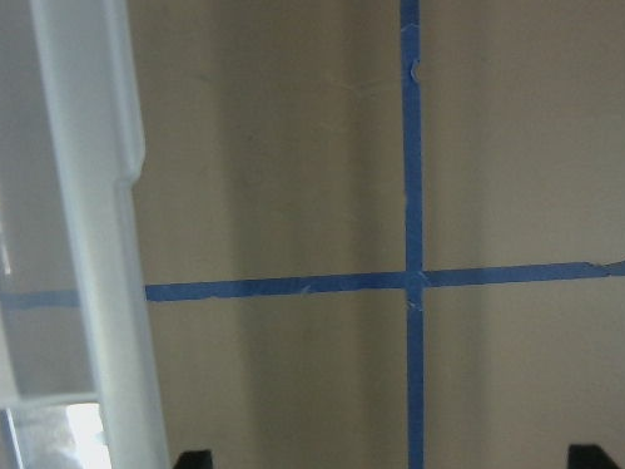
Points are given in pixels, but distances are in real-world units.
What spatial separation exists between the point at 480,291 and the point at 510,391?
69 mm

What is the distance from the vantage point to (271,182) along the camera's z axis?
31.8cm

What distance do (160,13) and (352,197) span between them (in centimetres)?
13.5

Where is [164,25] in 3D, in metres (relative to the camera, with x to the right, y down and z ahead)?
(-0.074, -0.105, 0.300)

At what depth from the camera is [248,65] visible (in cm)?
30.5

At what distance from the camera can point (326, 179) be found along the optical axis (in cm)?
31.8

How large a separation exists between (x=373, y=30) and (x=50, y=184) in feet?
0.615

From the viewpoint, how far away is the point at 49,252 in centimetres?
32.4

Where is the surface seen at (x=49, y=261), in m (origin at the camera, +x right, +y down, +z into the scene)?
(-0.143, 0.015, 0.325)

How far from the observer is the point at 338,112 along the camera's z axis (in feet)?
1.019

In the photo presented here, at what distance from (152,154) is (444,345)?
197 millimetres

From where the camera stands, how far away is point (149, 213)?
321mm

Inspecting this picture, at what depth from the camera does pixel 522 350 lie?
13.51 inches

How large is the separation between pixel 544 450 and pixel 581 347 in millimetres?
72

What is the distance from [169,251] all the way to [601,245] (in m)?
0.246

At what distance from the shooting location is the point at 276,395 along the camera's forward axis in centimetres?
34.6

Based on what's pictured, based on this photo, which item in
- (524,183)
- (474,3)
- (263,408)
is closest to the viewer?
(474,3)

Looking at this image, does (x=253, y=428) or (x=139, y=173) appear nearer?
(x=139, y=173)

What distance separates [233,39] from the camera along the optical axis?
0.302 meters

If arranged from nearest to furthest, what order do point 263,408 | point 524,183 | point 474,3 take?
point 474,3 → point 524,183 → point 263,408

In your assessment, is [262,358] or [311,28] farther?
[262,358]

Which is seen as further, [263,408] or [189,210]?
[263,408]

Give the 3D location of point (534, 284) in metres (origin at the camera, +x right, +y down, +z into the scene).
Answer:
(0.130, 0.029, 0.334)
